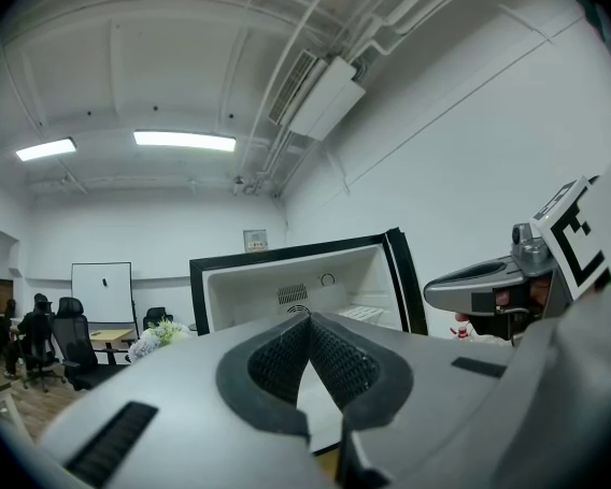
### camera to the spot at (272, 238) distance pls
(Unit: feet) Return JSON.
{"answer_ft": 10.7}

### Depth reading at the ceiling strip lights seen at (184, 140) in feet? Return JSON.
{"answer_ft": 4.5}

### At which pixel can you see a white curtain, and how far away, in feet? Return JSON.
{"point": null, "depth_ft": null}

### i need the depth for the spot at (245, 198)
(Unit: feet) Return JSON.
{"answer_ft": 10.4}

